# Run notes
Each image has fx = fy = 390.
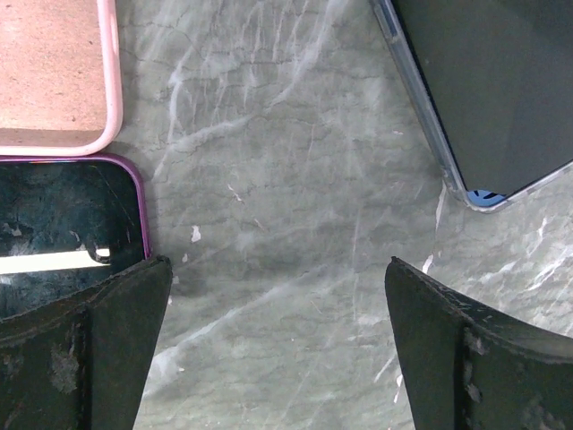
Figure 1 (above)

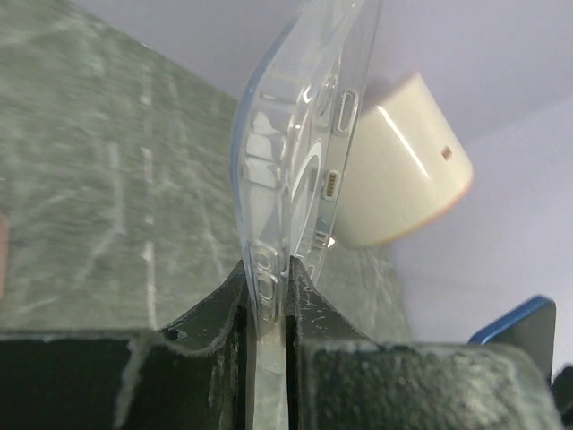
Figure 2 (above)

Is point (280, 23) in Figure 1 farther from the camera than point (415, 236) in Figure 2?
No
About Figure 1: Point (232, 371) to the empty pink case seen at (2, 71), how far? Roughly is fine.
14 cm
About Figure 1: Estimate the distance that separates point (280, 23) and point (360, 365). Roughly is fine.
15 cm
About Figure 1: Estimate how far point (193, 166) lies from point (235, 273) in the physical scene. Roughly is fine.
5 cm
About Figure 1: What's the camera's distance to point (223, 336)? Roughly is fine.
17 cm
